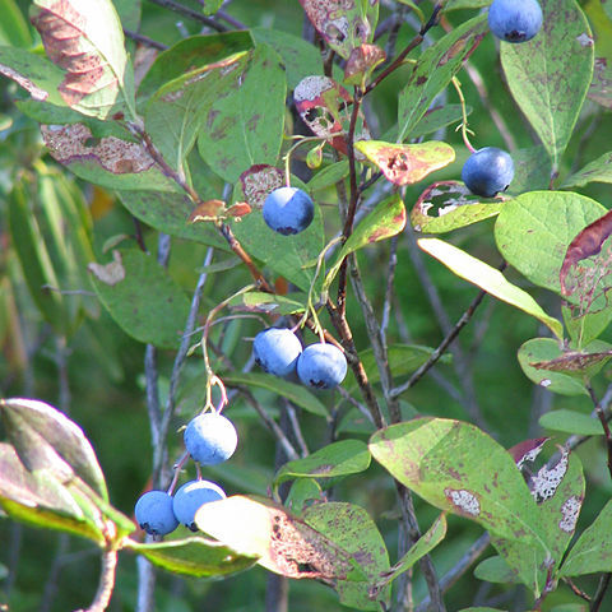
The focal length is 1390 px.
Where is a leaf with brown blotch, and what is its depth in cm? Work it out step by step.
Position in the image: (276, 539)
Endpoints: (202, 506), (365, 578)
Size in pixels = sqrt((365 - 202)^2 + (578 - 506)^2) = 178 px
Real size ≈ 3.1 cm
Depth = focal length * real size / size in pixels = 1390 * 3.1 / 178 = 24.2 cm
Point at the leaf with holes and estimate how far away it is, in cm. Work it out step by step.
Position in the image: (468, 485)
Endpoints: (394, 425), (550, 553)
Size in pixels = sqrt((550 - 394)^2 + (553 - 425)^2) = 202 px
Real size ≈ 3.6 cm
Depth = focal length * real size / size in pixels = 1390 * 3.6 / 202 = 24.8 cm
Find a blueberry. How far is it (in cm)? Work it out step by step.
Position in the image: (211, 439)
Endpoints: (185, 434), (237, 443)
Size in pixels = sqrt((237 - 185)^2 + (443 - 434)^2) = 53 px
Real size ≈ 1.0 cm
Depth = focal length * real size / size in pixels = 1390 * 1.0 / 53 = 26.2 cm
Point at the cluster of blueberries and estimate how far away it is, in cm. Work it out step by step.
Position in the image: (191, 494)
Endpoints: (153, 534), (227, 418)
Size in pixels = sqrt((227 - 153)^2 + (534 - 418)^2) = 138 px
Real size ≈ 2.6 cm
Depth = focal length * real size / size in pixels = 1390 * 2.6 / 138 = 26.2 cm
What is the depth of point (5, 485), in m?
0.22
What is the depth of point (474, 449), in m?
0.25
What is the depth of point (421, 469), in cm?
24.5
